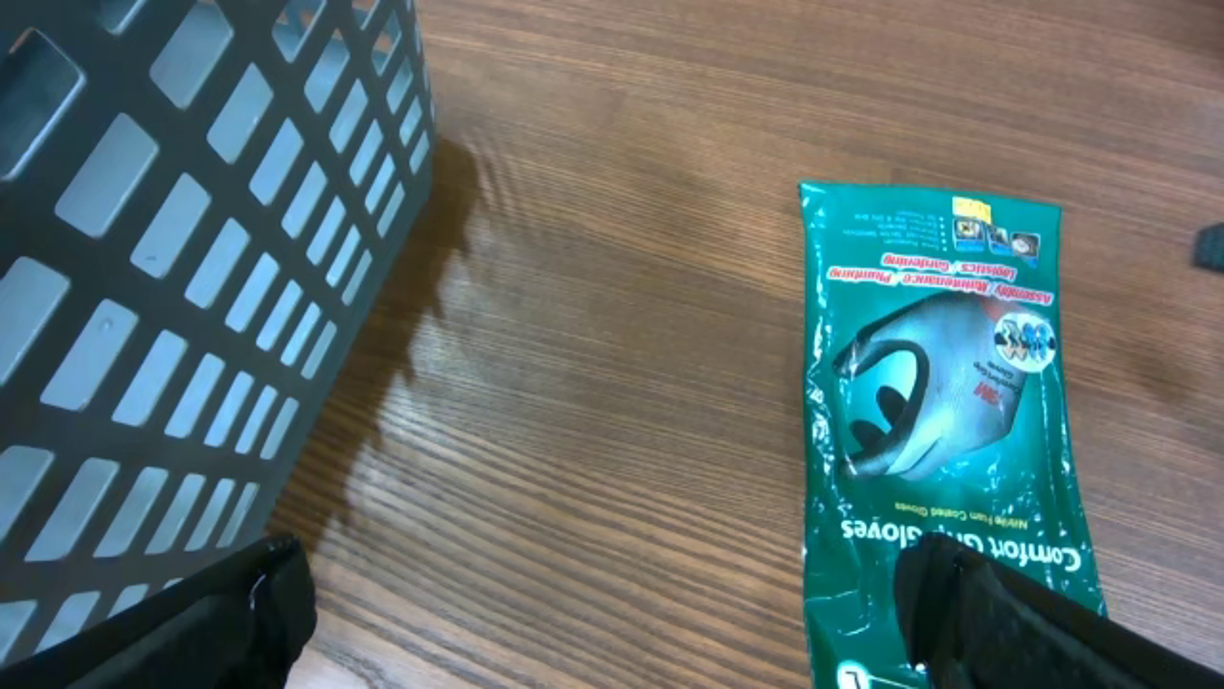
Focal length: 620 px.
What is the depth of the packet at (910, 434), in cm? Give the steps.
True size ≈ 12.6 cm
Opposite edges: (806, 435), (1068, 433)
Size in the image = √((1068 - 806)² + (435 - 433)²) = 262 px
Depth = focal length × true size / size in the image = 620 × 12.6 / 262 = 29.8 cm
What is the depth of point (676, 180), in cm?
35.8
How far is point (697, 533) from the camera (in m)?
0.29
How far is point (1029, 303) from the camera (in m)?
0.32
